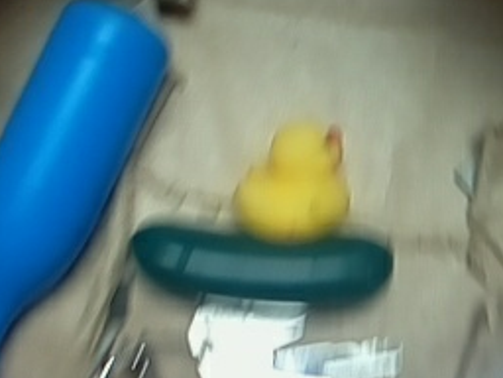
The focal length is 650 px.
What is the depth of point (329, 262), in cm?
17.5
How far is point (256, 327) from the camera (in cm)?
18.6
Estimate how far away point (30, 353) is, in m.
0.184
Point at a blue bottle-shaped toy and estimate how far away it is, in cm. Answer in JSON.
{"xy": [87, 99], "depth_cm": 17.0}
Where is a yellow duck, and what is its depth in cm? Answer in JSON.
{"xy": [293, 197], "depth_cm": 17.7}
